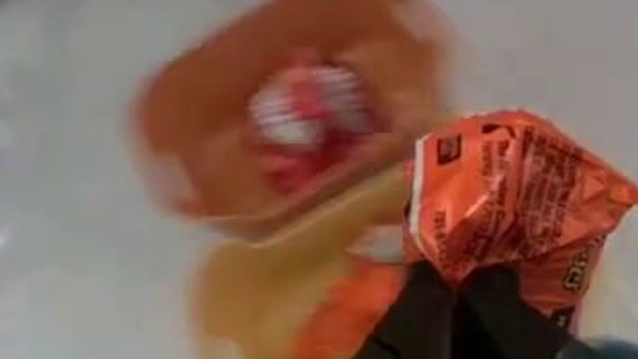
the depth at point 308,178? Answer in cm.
~29.5 centimeters.
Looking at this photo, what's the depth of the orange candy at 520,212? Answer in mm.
~95 millimeters.
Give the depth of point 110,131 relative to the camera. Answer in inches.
~15.8 inches.
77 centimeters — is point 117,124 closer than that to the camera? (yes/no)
Yes.
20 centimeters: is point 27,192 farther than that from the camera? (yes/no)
Yes.
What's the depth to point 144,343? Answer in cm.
~31.9 centimeters.
